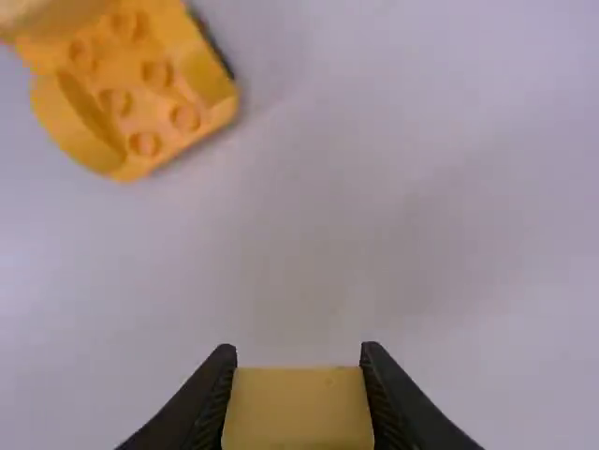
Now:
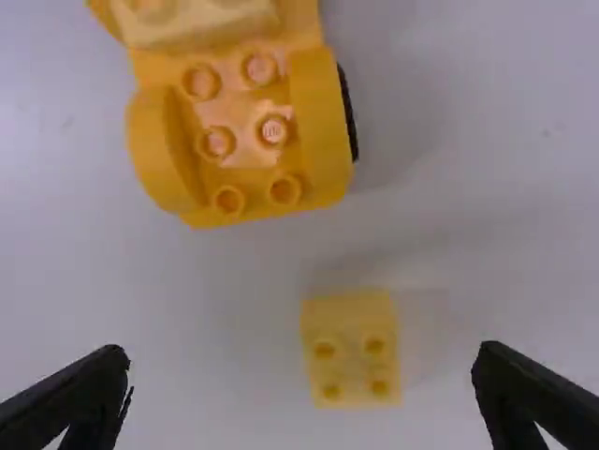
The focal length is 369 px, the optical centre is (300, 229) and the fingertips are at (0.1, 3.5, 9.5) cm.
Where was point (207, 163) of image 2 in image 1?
[115, 118]
